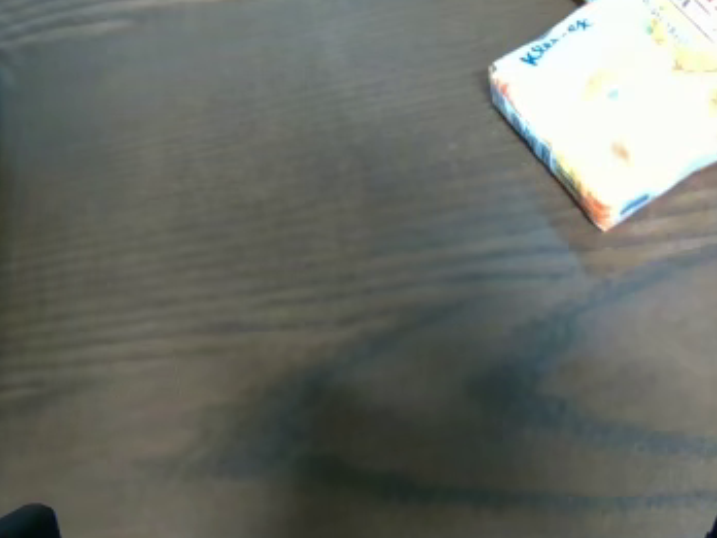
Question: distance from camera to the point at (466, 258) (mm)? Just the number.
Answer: 248

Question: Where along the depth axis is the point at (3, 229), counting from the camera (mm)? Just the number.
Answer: 294

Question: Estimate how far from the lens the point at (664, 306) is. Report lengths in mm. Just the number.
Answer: 227

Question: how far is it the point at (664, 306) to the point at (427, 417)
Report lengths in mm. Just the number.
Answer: 90

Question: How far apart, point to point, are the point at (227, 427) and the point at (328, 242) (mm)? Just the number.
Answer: 79

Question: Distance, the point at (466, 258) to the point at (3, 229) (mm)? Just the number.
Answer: 200

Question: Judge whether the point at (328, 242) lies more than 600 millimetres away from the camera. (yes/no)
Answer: No.

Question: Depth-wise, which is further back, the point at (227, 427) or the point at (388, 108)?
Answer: point at (388, 108)

